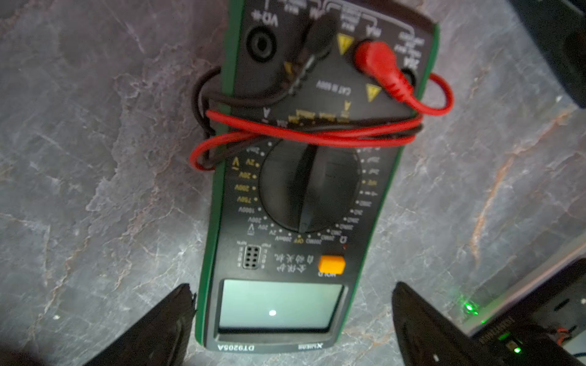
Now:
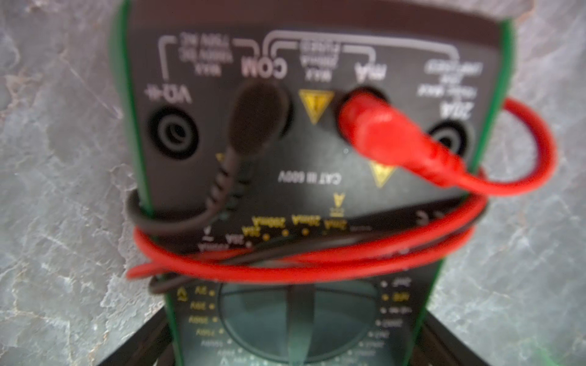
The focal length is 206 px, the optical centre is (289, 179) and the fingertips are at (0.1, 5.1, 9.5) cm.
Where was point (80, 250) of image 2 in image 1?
[74, 151]
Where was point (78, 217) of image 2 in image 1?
[77, 118]
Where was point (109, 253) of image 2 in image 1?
[102, 156]
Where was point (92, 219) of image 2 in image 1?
[89, 121]
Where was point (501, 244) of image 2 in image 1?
[409, 170]
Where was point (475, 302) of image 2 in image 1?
[394, 216]
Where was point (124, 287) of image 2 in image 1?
[111, 191]
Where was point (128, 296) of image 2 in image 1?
[114, 200]
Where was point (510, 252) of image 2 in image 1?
[415, 177]
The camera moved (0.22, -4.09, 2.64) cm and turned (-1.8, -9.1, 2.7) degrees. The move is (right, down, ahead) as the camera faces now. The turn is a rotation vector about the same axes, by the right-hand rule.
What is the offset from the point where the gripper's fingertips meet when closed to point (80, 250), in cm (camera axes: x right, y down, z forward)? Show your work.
Same point in image 1: (74, 151)
Lens distortion: small
Without the rotation = (74, 151) rotated by (1.8, 9.1, -2.7) degrees = (131, 157)
Disparity in y = 157 - 250 = -93 px
Pixels from centre = 157 - 179 = -22 px
Depth = (focal length · move down - pixels from centre · move ahead) / disparity = (206 · (-4.09) - (-22) · 2.64) / (-93) = (-842.54 - (-58.08)) / (-93) = -784.46 / (-93) = 8.4 cm
Right of the camera ≈ -8.6 cm
Down from the camera ≈ 2.7 cm
Offset = (right, down, depth) - fingertips = (-8.6, 2.7, 8.4) - (0.1, 5.1, 9.5) = (-8.7, -2.4, -1.1) cm
Between the fingers? no
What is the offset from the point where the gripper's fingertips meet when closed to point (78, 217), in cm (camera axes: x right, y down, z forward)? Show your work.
Same point in image 1: (77, 118)
Lens distortion: small
Without the rotation = (77, 118) rotated by (1.8, 9.1, -2.7) degrees = (132, 128)
Disparity in y = 128 - 217 = -89 px
Pixels from centre = 128 - 179 = -51 px
Depth = (focal length · move down - pixels from centre · move ahead) / disparity = (206 · (-4.09) - (-51) · 2.64) / (-89) = (-842.54 - (-134.64)) / (-89) = -707.9 / (-89) = 8.0 cm
Right of the camera = (x - centre x) · depth / focal length = (78 - 289) · 8.0 / 206 = -8.2 cm
Down from the camera = (y - centre y) · depth / focal length = (217 - 179) · 8.0 / 206 = 1.5 cm
Offset = (right, down, depth) - fingertips = (-8.2, 1.5, 8.0) - (0.1, 5.1, 9.5) = (-8.3, -3.6, -1.5) cm
Between the fingers? no
